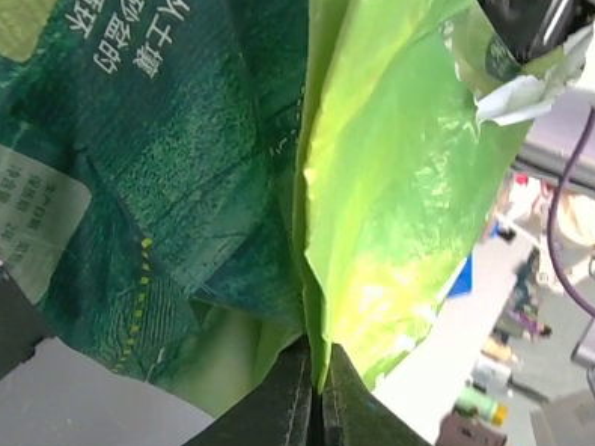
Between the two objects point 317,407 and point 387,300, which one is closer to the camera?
point 317,407

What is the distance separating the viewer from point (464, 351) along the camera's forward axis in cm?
273.4

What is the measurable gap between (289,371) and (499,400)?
2.769 m

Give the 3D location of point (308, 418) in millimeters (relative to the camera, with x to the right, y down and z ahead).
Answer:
(2, 31, 93)

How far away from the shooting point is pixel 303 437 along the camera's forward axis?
0.278 feet

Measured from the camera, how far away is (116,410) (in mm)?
380

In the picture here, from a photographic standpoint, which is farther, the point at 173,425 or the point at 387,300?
the point at 173,425

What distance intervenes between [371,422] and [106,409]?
1.054ft

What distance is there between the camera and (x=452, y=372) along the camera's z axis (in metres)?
2.626

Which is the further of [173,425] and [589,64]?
[173,425]

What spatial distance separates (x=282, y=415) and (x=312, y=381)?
0.059 feet

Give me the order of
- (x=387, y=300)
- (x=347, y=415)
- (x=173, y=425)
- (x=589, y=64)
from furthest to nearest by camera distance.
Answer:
(x=173, y=425)
(x=589, y=64)
(x=387, y=300)
(x=347, y=415)

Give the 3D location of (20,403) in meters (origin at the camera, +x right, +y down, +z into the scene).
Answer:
(-0.139, 0.090, 0.294)

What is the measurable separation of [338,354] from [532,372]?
2995mm

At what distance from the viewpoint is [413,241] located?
0.162 m

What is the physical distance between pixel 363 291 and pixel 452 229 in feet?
0.140

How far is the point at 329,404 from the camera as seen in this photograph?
0.096 meters

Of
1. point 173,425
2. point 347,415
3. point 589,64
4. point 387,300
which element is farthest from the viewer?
point 173,425

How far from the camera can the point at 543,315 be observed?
3.122m

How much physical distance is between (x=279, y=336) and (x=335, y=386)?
3.8cm

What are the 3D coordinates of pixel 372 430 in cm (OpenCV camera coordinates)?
(1.1, 3.0, 8.4)

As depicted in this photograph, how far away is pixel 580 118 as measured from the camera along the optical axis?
709 millimetres

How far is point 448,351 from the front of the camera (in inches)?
107.41
